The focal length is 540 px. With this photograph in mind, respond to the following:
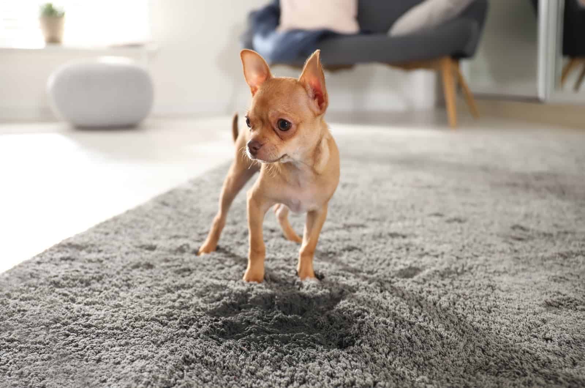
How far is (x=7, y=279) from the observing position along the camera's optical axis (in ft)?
3.56

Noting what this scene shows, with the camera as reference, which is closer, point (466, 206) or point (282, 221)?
point (282, 221)

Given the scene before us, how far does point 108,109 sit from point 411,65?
210 centimetres

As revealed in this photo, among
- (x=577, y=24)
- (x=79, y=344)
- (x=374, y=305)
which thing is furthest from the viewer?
(x=577, y=24)

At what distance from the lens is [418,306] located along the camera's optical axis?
3.30ft

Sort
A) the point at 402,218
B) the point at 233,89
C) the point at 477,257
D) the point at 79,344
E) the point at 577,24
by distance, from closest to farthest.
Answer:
the point at 79,344
the point at 477,257
the point at 402,218
the point at 577,24
the point at 233,89

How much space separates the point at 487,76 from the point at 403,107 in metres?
0.95

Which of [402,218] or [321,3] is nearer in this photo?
[402,218]

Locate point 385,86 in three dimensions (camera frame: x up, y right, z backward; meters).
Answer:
(1.06, 0.92, -5.33)

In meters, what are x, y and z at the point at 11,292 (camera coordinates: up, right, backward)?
(-0.19, -0.53, -1.03)

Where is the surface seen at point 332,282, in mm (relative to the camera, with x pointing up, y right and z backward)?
(-183, 84, -1122)

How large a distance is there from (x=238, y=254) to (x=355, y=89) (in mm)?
4216

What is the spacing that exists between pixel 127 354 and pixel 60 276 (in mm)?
373

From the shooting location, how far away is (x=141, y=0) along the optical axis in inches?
191

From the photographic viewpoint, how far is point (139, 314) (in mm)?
961

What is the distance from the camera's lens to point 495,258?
1.26 metres

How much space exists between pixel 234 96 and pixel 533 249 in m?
4.17

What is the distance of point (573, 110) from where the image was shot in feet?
12.0

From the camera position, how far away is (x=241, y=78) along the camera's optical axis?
16.8 ft

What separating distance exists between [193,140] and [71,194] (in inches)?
56.1

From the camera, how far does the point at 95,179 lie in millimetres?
2145

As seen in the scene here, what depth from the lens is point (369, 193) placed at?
188 cm
